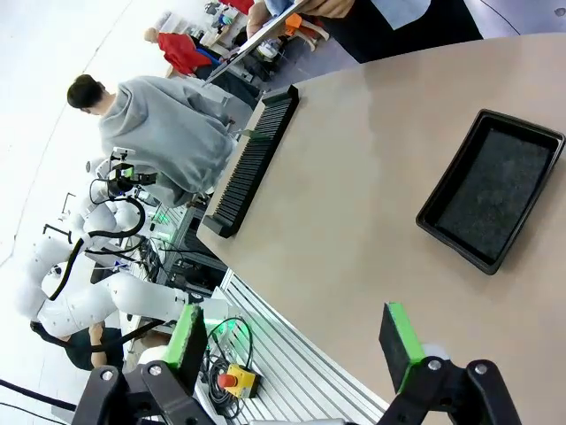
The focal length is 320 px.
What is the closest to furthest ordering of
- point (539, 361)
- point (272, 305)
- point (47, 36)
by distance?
point (539, 361) → point (272, 305) → point (47, 36)

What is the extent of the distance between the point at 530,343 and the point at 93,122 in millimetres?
4982

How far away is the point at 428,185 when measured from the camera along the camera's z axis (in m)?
0.430

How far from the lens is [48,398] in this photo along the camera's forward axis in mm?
414

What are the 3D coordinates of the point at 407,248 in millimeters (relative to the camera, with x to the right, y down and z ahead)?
(173, 41, 422)

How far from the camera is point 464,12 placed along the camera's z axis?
0.583 m

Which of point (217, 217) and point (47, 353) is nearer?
point (217, 217)

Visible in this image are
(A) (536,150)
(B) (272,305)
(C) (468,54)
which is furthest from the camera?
(B) (272,305)

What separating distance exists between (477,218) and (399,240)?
0.126m

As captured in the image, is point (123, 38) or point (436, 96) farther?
point (123, 38)

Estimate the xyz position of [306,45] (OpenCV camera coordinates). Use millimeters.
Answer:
(267, -2023, 3355)

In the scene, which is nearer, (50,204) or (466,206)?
(466,206)

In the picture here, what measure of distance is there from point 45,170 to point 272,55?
3.614 metres

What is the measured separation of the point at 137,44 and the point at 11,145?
7.933 feet

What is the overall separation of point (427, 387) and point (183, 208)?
2.094m

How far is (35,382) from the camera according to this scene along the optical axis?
2486 mm

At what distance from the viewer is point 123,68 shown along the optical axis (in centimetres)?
389.8

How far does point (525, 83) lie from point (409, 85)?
0.240 meters

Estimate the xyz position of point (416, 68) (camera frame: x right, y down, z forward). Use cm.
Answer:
(25.9, -29.1, 53.6)

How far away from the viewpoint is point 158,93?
141.1cm

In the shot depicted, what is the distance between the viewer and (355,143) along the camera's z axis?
0.606 metres

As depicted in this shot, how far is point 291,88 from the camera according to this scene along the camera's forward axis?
88.3cm

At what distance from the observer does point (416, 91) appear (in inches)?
20.43
